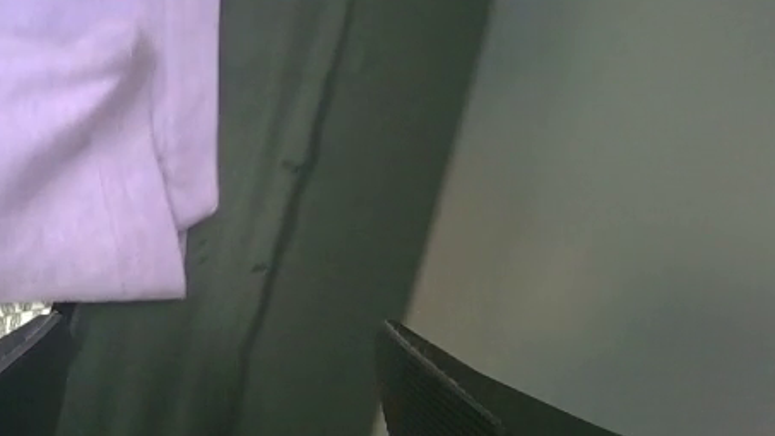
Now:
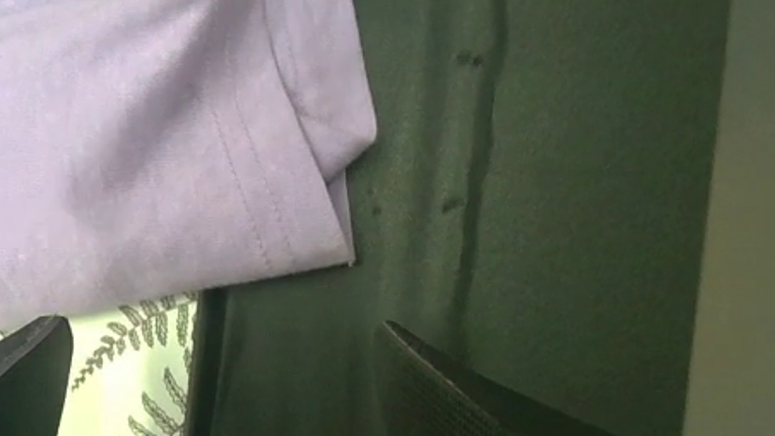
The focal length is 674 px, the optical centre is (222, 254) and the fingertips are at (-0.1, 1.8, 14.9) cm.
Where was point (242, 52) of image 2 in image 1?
[128, 118]
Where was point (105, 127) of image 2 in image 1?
[13, 158]
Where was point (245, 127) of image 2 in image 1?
[122, 180]
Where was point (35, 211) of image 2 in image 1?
out of view
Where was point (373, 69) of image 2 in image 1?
[222, 154]
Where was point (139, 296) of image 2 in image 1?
[6, 299]
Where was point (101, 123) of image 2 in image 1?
[11, 155]
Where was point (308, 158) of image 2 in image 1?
[168, 215]
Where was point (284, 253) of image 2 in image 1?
[138, 286]
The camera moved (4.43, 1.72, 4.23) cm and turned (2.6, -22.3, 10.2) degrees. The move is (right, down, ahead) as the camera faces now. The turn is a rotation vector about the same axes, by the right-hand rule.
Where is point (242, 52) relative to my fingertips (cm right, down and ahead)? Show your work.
In image 1: (128, 118)
Lens distortion: small
With the camera's turn undone = (128, 118) rotated by (-2.6, 22.3, -10.2) degrees = (372, 143)
Parallax in x = 372 - 242 = 130 px
Pixels from centre = 372 - 222 = 150 px
Depth = (focal length × move right - pixels from centre × move ahead) / parallax = (674 × 4.43 - 150 × 4.23) / 130 = (2985.82 - 634.5) / 130 = 2351.32 / 130 = 18.1 cm
Right of the camera = (x - centre x) × depth / focal length = (242 - 222) × 18.1 / 674 = 0.5 cm
Down from the camera = (y - centre y) × depth / focal length = (52 - 254) × 18.1 / 674 = -5.4 cm
Offset = (right, down, depth) - fingertips = (0.5, -5.4, 18.1) - (-0.1, 1.8, 14.9) = (0.6, -7.2, 3.2) cm
Would closing now pinch that exact spot? no
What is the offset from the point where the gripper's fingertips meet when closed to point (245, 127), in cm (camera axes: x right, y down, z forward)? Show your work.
In image 1: (122, 180)
Lens distortion: small
With the camera's turn undone = (122, 180) rotated by (-2.6, 22.3, -10.2) degrees = (378, 205)
Parallax in x = 378 - 245 = 133 px
Pixels from centre = 378 - 222 = 156 px
Depth = (focal length × move right - pixels from centre × move ahead) / parallax = (674 × 4.43 - 156 × 4.23) / 133 = (2985.82 - 659.88) / 133 = 2325.94 / 133 = 17.5 cm
Right of the camera = (x - centre x) × depth / focal length = (245 - 222) × 17.5 / 674 = 0.6 cm
Down from the camera = (y - centre y) × depth / focal length = (127 - 254) × 17.5 / 674 = -3.3 cm
Offset = (right, down, depth) - fingertips = (0.6, -3.3, 17.5) - (-0.1, 1.8, 14.9) = (0.7, -5.1, 2.6) cm
Would closing now pinch that exact spot? no
